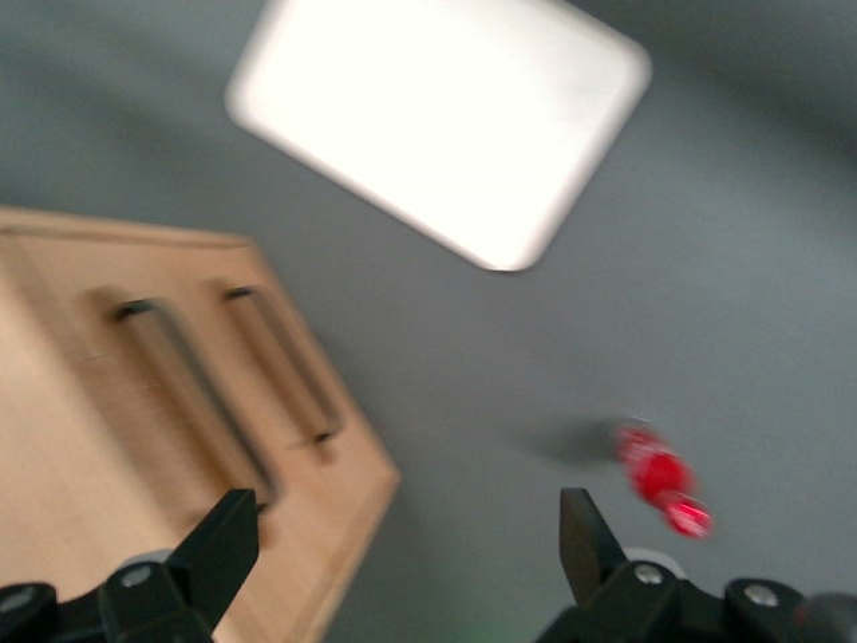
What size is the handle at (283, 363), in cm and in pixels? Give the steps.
True size ≈ 17.2 cm
Edges: (236, 288), (329, 437)
Size in pixels = √((329 − 236)² + (437 − 288)²) = 176 px
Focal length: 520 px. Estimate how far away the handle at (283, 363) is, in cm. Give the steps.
Distance = focal length × true size / size in pixels = 520 × 17.2 / 176 = 50.8 cm
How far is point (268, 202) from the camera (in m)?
0.611
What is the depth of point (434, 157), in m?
0.579
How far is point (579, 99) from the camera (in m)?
0.551
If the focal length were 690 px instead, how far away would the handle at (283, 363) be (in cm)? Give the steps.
Distance = focal length × true size / size in pixels = 690 × 17.2 / 176 = 67.4 cm
